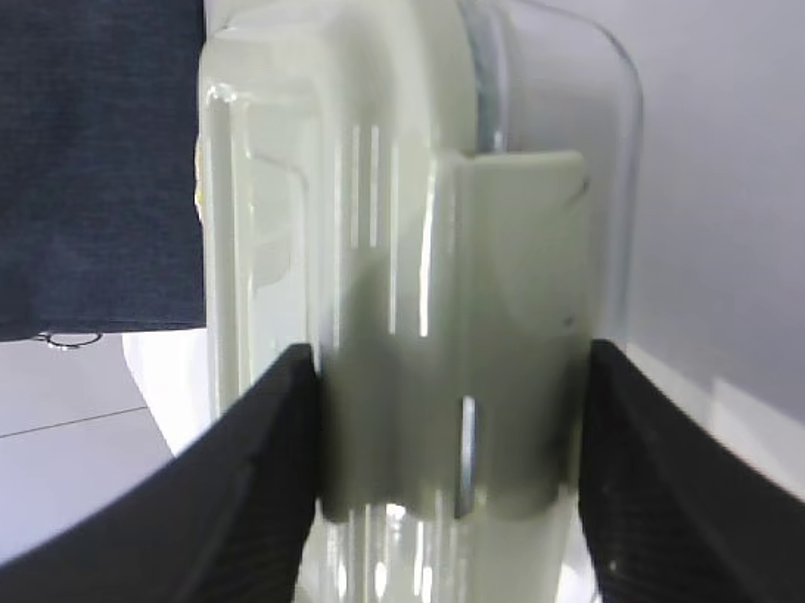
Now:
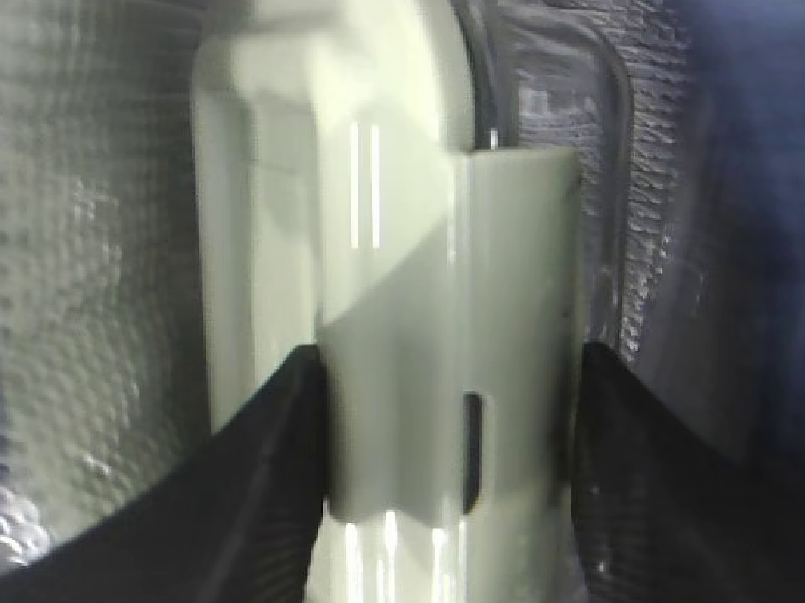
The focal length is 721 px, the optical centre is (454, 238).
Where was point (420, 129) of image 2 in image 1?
moved
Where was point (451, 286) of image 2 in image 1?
moved
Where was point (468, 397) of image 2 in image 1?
moved
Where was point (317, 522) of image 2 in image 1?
on the gripper
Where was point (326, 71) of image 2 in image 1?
moved
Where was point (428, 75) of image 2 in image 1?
moved
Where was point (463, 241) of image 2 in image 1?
moved
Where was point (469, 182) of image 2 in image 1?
moved
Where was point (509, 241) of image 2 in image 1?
moved
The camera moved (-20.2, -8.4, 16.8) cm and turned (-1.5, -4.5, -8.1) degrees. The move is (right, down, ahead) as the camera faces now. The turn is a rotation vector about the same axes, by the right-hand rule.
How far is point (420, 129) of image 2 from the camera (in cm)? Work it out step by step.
In image 1: it moved, so can't triangulate
Depth ≈ 8.3 cm
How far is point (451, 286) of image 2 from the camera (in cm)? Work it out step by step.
In image 1: it moved, so can't triangulate
Depth ≈ 8.5 cm
